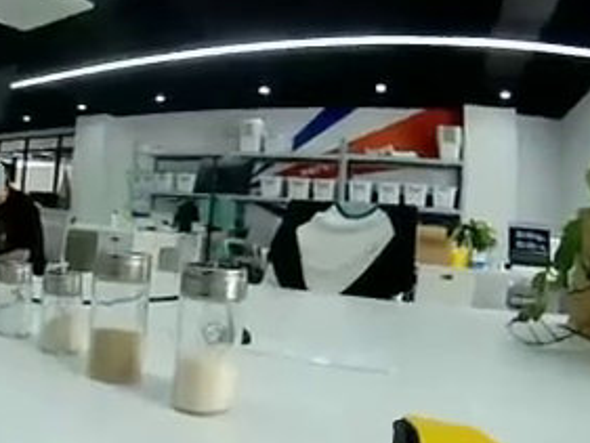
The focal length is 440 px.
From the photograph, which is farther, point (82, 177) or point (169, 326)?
point (82, 177)

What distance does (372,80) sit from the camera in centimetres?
530.1

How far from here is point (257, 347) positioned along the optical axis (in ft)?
1.87

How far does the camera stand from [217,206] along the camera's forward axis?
4071mm

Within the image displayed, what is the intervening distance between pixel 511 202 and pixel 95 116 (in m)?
5.25

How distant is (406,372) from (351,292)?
671 millimetres

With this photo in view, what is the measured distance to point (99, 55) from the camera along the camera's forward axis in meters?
4.50

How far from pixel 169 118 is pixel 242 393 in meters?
5.78

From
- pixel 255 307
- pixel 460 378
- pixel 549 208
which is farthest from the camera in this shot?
pixel 549 208

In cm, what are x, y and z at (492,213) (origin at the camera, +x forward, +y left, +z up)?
(474.6, -229.0, 9.4)

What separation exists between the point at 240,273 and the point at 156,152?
5.62 meters

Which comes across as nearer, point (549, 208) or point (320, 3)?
point (320, 3)

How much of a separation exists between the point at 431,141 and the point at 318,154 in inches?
55.92

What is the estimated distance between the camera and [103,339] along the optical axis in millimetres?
367

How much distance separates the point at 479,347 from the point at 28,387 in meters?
0.64

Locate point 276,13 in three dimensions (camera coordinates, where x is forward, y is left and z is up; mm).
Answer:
(3796, 82, 1899)

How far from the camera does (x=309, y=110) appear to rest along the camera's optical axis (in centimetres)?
564.0

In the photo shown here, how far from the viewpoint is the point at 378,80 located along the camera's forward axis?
5268mm

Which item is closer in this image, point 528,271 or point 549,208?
point 528,271

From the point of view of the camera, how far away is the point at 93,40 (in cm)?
415.3

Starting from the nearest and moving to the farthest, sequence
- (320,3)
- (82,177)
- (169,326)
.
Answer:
1. (169,326)
2. (320,3)
3. (82,177)

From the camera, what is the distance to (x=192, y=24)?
398.1 cm

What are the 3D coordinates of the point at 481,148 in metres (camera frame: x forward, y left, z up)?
(4.885, -2.250, 0.830)
